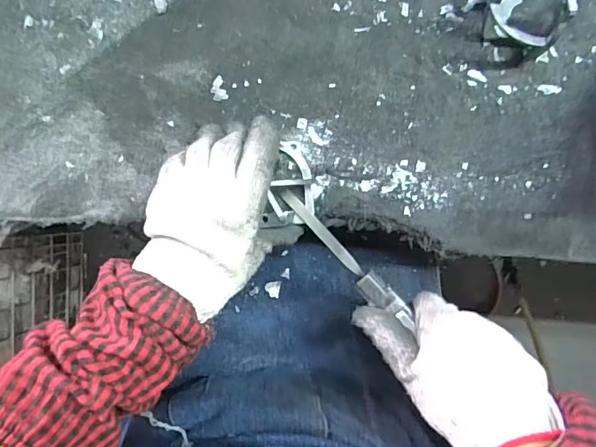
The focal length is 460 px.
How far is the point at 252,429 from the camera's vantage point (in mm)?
359

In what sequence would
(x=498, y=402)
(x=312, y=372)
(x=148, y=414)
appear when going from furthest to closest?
(x=312, y=372)
(x=148, y=414)
(x=498, y=402)

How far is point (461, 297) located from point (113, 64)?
3.195 ft

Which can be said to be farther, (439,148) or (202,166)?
(439,148)

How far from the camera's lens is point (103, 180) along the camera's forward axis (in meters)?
0.410

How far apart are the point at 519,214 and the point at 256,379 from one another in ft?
0.879

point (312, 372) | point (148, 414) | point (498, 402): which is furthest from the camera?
point (312, 372)

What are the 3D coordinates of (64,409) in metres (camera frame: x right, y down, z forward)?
(-0.153, 0.121, 0.296)

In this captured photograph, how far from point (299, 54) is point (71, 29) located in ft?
0.681

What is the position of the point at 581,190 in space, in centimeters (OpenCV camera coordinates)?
(23.8, -2.8, 40.1)

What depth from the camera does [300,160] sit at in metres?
0.407

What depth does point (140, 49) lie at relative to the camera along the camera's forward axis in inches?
15.87

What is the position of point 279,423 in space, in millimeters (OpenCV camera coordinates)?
(-15, 153, 358)

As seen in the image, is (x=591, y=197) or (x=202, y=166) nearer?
(x=202, y=166)

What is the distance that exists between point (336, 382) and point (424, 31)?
1.057 ft

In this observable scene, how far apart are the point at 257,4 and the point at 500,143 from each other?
243 millimetres

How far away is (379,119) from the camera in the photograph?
40.4 centimetres

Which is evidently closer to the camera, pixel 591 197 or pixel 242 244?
pixel 242 244

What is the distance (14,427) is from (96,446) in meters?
0.053

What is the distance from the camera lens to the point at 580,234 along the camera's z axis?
1.330 ft

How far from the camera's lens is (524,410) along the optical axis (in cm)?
32.9

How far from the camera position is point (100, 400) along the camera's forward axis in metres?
0.293

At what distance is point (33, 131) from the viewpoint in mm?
403
